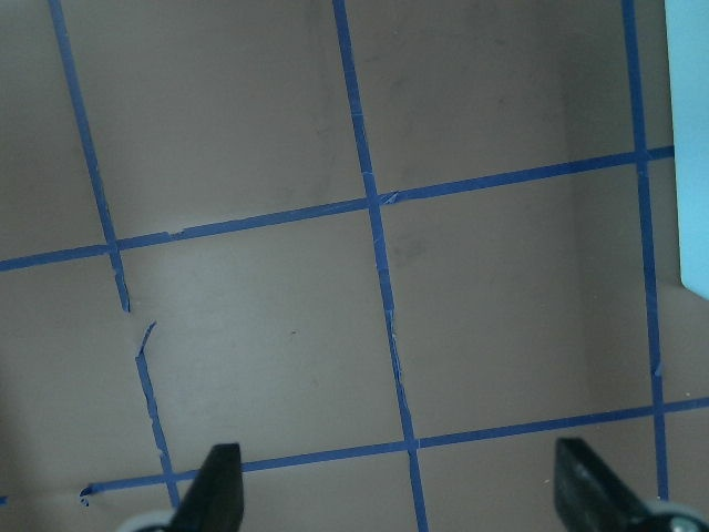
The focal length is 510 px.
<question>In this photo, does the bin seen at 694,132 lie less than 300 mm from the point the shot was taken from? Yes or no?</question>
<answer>No</answer>
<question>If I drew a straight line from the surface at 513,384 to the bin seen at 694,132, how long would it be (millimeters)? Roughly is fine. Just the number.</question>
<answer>264</answer>
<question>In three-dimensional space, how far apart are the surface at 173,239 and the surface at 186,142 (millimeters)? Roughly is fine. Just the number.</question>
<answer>90</answer>
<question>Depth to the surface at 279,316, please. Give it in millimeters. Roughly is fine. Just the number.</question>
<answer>483</answer>
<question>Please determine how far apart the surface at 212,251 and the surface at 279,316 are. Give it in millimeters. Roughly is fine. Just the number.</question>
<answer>87</answer>
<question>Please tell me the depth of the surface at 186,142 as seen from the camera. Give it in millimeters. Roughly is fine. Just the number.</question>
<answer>456</answer>
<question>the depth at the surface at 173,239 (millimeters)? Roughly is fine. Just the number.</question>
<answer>473</answer>
